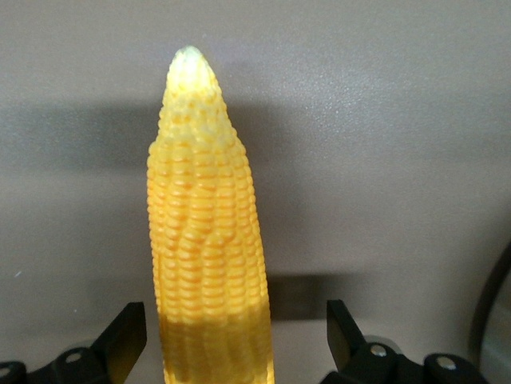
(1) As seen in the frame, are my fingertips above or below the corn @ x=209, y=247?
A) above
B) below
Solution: B)
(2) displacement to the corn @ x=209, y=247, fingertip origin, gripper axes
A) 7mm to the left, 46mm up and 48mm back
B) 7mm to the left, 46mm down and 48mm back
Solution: A)
